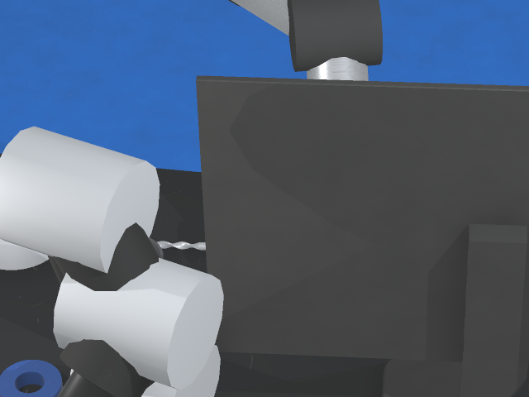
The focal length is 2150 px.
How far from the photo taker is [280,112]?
6.573 feet

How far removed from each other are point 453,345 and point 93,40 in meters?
2.047

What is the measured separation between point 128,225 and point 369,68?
85.13 inches

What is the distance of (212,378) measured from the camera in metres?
2.189

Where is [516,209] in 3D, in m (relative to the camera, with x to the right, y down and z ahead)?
(0.240, 0.011, 2.056)

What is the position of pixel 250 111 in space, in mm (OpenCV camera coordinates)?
(-13, -81, 2005)

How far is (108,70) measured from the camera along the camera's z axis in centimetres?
403.5

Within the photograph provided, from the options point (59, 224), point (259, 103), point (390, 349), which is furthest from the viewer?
point (390, 349)

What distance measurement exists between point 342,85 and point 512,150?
174 millimetres

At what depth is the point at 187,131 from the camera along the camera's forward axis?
389.3 cm

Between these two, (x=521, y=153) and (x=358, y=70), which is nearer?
(x=521, y=153)

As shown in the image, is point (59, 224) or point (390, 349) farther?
point (390, 349)

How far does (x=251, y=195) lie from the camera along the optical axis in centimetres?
207.3

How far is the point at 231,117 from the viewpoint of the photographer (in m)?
2.012

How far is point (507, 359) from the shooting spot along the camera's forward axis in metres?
2.151

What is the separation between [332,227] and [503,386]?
0.253 m

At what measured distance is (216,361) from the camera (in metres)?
2.188

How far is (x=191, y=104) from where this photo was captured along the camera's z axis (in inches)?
155.56

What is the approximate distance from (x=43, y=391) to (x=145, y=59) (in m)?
1.837

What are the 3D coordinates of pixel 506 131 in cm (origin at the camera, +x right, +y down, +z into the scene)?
(22.4, -6.2, 199.5)

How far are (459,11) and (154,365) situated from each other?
2.372m

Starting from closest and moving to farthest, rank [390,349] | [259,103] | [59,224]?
[59,224] < [259,103] < [390,349]
